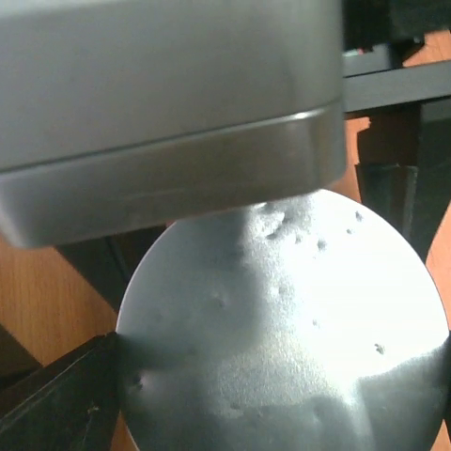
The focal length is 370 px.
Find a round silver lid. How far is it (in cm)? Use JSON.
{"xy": [283, 324], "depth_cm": 8.9}
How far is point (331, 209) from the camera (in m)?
0.094
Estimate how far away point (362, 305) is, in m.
0.089
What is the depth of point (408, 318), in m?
0.088
